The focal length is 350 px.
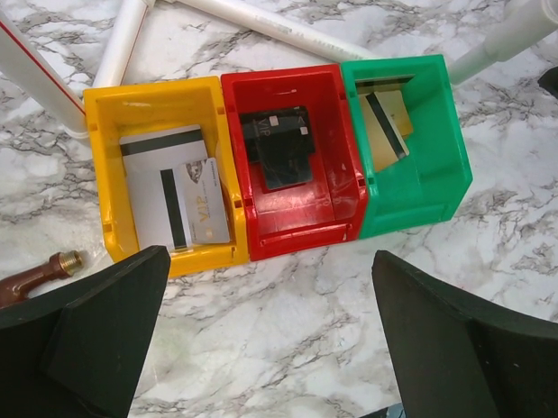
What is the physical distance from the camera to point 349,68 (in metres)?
0.355

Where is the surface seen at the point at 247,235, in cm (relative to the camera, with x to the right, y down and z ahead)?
(-3.0, 2.5, 33.8)

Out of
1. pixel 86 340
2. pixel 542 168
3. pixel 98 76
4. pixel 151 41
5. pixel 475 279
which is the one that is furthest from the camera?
pixel 542 168

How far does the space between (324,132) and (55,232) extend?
0.993ft

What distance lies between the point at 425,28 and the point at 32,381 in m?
0.547

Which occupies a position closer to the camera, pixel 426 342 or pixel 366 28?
pixel 426 342

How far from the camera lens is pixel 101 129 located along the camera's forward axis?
30.8 centimetres

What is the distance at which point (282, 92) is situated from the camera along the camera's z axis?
0.366 meters

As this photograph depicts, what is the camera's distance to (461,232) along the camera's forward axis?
448 mm

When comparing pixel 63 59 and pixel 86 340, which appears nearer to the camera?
pixel 86 340

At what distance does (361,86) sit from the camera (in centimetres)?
39.5

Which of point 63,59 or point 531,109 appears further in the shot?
point 531,109

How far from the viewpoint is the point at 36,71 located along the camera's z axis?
8.82 inches

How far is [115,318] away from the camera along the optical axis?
0.104 metres

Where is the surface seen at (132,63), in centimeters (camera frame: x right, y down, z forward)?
(-16.3, -16.2, 39.5)

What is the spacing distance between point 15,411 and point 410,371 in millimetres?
98

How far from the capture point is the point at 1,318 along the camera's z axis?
0.075 metres

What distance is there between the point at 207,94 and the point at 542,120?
466 mm

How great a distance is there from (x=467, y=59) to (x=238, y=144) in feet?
0.862

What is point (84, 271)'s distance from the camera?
1.188 feet

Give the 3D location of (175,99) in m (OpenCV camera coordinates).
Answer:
(-0.098, -0.103, 0.334)

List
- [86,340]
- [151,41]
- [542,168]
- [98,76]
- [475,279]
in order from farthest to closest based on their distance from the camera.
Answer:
[542,168] → [475,279] → [151,41] → [98,76] → [86,340]

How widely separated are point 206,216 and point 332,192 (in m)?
0.145
